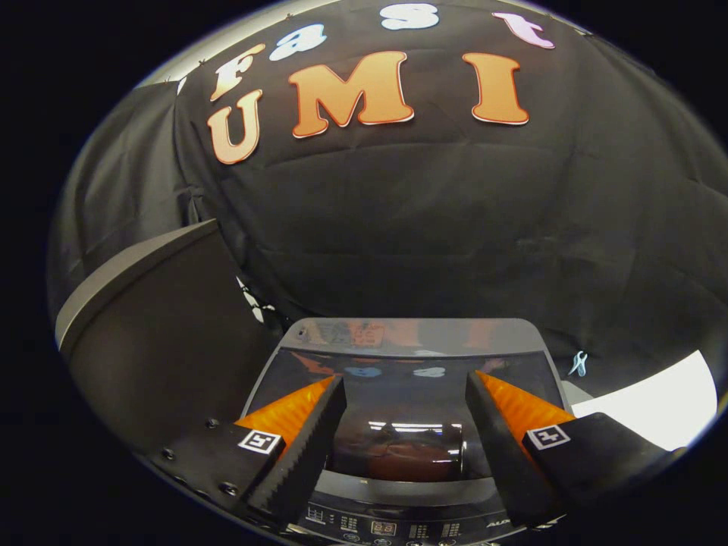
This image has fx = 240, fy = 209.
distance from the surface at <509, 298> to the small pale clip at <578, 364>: 564 millimeters.
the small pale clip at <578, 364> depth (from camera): 680 millimeters.
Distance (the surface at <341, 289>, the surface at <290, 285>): 280 millimeters.
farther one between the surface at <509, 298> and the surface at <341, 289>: The surface at <341, 289>.
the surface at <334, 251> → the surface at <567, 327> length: 980 millimeters.
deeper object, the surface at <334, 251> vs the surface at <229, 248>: The surface at <229, 248>.
